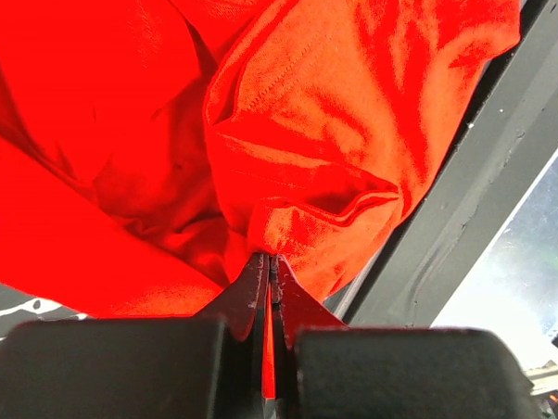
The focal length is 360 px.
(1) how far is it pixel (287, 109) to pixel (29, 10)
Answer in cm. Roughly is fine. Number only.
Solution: 10
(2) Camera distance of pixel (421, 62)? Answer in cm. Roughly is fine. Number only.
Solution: 19
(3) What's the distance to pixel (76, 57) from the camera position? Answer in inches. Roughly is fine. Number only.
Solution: 5
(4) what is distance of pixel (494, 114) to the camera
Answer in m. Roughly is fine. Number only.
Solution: 0.27
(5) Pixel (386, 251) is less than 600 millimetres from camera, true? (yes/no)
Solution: yes
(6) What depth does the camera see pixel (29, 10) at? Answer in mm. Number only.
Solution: 126
